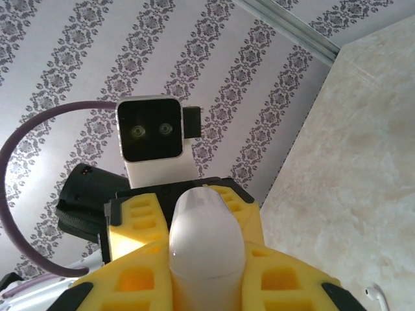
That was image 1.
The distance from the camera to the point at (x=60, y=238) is 66.5 cm.
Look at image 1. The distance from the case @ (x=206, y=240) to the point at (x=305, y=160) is 58.1 cm.
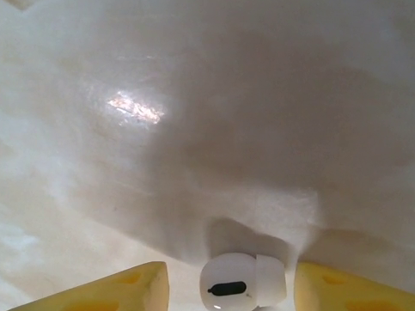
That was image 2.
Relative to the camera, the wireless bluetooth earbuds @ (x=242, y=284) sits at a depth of 8.1 cm.
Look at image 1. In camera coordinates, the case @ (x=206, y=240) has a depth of 7.4 cm.
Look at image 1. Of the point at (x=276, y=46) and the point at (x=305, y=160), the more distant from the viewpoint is the point at (x=276, y=46).
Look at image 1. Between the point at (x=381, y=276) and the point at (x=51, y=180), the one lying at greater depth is the point at (x=51, y=180).
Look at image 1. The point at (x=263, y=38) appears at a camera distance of 70.9 cm.
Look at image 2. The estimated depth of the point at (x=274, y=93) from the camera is 6.7 cm.
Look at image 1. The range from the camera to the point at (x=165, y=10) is 65.3 cm.
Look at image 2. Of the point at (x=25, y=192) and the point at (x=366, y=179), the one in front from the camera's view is the point at (x=366, y=179).
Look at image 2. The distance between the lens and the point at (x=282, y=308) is 10.0 cm.
